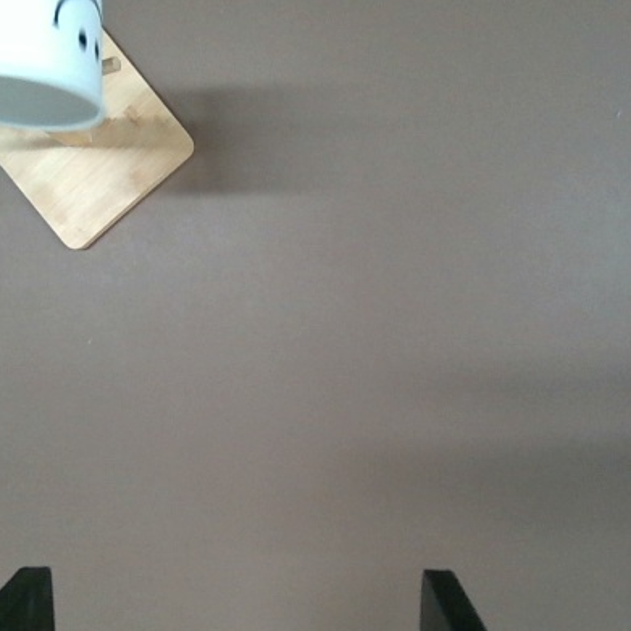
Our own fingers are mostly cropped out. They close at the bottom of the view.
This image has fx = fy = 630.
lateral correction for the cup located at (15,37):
left
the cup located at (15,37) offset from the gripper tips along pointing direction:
17.2 centimetres
